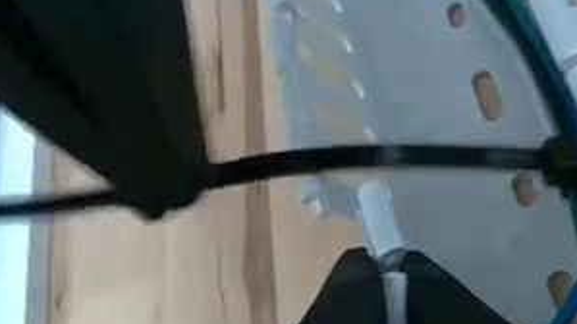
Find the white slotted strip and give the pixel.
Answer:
(487,114)

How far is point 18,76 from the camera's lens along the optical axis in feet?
0.287

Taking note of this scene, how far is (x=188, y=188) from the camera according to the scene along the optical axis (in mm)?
108

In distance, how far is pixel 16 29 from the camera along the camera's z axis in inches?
3.37

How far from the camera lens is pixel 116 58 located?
8.9cm

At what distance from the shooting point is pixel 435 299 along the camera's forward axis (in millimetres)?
84

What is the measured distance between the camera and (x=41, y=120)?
0.092 metres

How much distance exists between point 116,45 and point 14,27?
0.013 meters

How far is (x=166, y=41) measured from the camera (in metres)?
0.092

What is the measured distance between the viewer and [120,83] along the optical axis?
0.091 meters

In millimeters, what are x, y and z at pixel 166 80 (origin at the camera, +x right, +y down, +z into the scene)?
(-18, -12, 94)

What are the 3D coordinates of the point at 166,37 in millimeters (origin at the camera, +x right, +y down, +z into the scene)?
(-17, -18, 92)

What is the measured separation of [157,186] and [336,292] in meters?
0.037
